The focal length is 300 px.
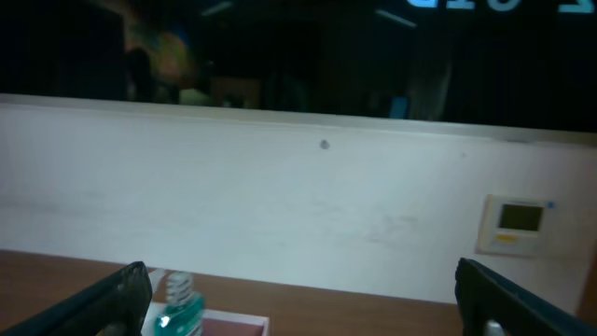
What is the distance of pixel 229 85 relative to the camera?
637 millimetres

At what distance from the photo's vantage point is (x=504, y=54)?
567 millimetres

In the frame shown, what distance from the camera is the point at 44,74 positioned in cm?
67.7

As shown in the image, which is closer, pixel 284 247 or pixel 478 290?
pixel 478 290

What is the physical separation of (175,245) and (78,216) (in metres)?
0.252

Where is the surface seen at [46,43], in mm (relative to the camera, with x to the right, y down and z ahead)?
(-550, -272, 661)

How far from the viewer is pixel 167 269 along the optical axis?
73.5 centimetres

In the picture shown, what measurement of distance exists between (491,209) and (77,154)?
3.004ft

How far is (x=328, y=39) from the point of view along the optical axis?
1.959 feet

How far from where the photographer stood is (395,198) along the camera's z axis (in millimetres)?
638

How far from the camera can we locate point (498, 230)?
2.032 ft

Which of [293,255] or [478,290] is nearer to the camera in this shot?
[478,290]

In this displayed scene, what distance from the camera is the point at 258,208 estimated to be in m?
0.678

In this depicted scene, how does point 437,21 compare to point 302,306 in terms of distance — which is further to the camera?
point 302,306

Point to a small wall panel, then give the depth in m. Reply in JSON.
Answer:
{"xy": [518, 224], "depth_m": 0.612}

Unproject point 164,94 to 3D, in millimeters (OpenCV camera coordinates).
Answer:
(-286, -157, 657)

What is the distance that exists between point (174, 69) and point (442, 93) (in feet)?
1.815

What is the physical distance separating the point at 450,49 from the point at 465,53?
3.1cm
